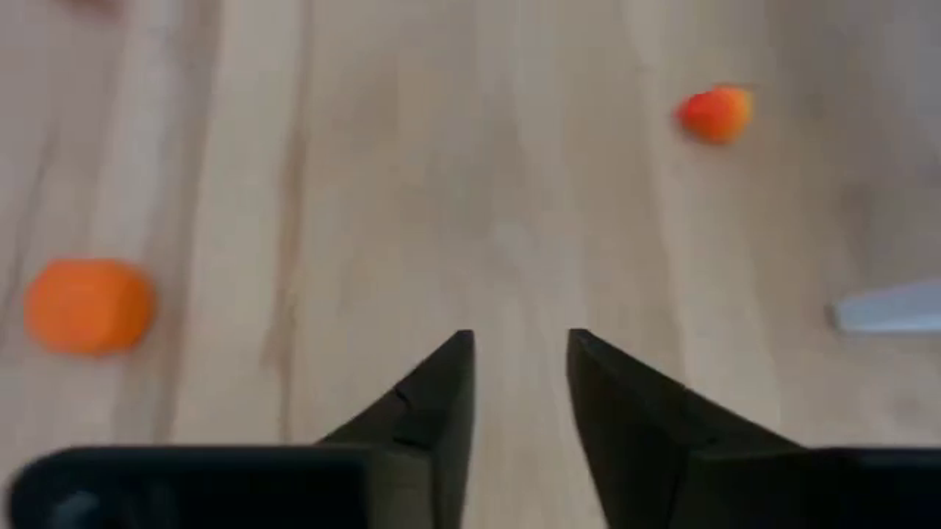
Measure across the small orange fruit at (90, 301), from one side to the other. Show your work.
True size ≈ 3.8 cm
Edge pixels: (90, 259), (90, 356)
Size in pixels = 356 - 259 = 97 px
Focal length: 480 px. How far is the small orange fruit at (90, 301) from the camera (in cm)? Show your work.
Distance from the camera = focal length · true size / size in pixels = 480 · 3.8 / 97 = 18.8 cm
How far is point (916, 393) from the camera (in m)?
0.24
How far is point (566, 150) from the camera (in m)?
0.26
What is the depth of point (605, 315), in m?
0.23
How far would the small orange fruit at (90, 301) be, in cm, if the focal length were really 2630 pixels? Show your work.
Distance from the camera = focal length · true size / size in pixels = 2630 · 3.8 / 97 = 103.0 cm
